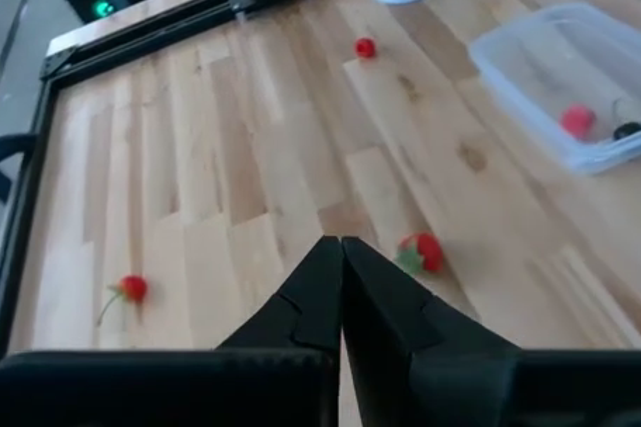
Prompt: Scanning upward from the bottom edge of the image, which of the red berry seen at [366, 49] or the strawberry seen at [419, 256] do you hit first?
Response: the strawberry

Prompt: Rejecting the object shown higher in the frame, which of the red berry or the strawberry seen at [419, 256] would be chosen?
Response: the strawberry

